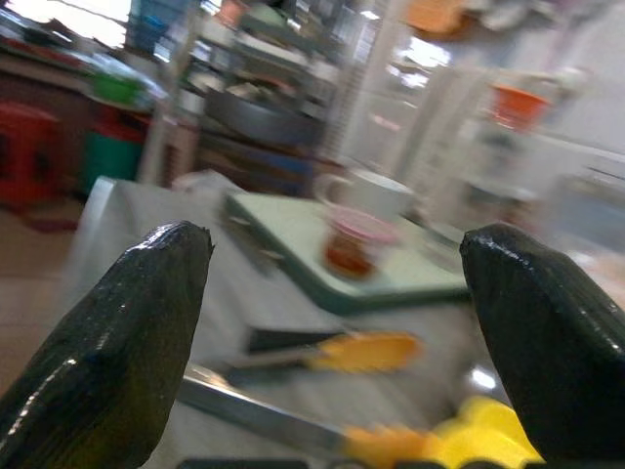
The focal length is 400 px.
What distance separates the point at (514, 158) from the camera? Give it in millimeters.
504 millimeters.
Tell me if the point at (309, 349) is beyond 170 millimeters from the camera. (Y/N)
Y.
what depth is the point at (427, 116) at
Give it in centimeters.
94.6 centimeters.
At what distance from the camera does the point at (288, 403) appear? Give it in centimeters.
24.4 centimeters.
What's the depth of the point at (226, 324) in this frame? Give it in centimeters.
30.4 centimeters.
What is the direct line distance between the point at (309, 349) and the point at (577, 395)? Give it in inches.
9.0 inches.
